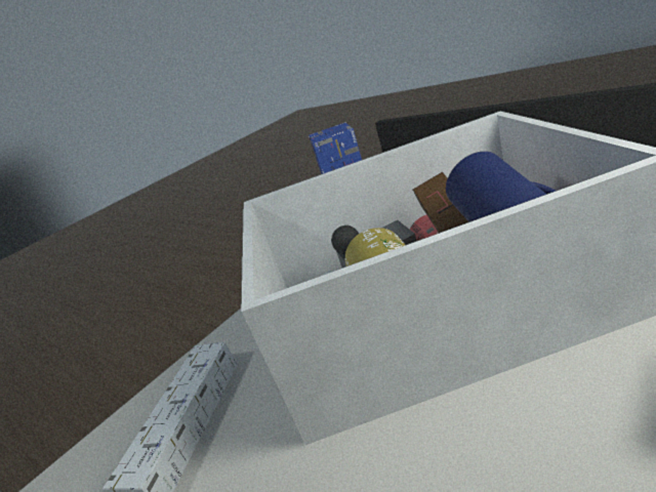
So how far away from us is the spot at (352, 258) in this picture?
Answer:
about 52.8 centimetres
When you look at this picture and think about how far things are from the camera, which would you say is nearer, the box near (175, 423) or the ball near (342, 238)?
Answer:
the box
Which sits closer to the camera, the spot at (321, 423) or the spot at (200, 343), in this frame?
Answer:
the spot at (321, 423)
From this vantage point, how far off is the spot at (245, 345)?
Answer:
about 62.8 centimetres
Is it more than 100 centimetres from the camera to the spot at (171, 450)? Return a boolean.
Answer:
false
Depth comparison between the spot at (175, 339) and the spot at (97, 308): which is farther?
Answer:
the spot at (97, 308)
